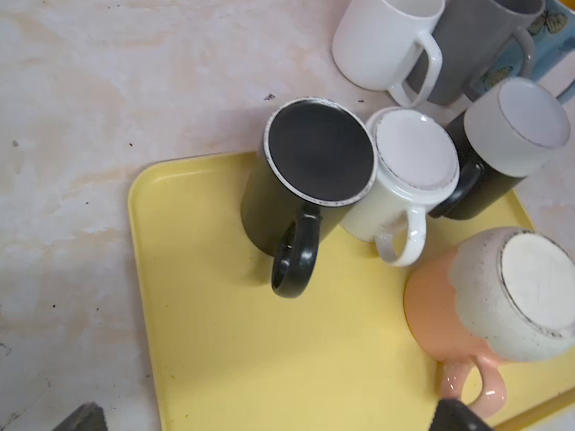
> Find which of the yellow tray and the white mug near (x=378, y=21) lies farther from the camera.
the white mug
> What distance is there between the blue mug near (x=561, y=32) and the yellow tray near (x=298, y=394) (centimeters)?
41.1 centimeters
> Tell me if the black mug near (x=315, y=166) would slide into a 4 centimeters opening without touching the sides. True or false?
false
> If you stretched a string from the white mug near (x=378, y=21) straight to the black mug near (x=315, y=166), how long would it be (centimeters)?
19.7 centimeters
